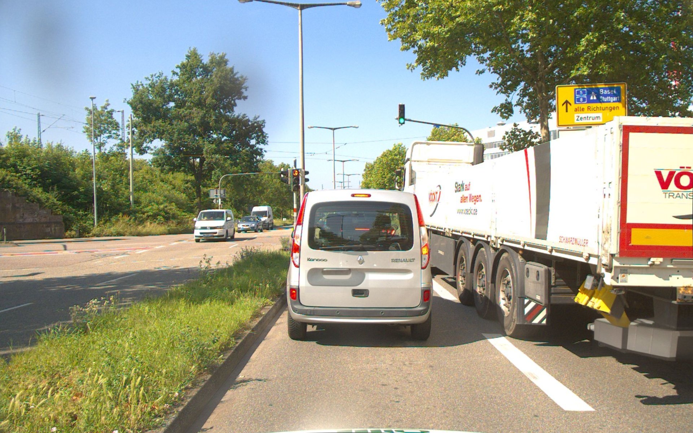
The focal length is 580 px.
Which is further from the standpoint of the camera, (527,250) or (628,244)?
(527,250)

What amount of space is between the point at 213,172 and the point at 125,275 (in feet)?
173

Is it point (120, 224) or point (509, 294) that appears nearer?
point (509, 294)

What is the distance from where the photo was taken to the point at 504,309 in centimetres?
767

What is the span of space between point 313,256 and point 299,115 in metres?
19.1

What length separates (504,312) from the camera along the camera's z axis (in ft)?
24.7

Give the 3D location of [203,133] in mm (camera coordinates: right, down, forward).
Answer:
(-18729, -9535, 73606)

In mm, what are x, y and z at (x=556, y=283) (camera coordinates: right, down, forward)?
(2125, 698, 6051)

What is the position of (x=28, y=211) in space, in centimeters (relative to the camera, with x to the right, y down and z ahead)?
(-2319, -12, 4172)

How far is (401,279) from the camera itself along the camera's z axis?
22.0 ft

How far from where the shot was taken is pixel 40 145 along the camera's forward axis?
4810 centimetres

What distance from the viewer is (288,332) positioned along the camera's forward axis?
293 inches

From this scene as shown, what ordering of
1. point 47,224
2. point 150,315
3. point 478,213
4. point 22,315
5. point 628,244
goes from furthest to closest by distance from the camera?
point 47,224 → point 22,315 → point 478,213 → point 150,315 → point 628,244

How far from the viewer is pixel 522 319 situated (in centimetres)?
689

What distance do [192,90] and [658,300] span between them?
69812 mm

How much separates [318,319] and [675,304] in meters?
4.62

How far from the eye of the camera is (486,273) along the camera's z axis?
8.85 m

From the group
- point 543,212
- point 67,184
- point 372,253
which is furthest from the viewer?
point 67,184

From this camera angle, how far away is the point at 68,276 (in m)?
16.9

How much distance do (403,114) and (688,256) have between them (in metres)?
21.3

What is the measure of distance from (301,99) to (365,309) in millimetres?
19566

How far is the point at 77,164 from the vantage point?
51.3m

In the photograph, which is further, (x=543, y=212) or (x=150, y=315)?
(x=150, y=315)
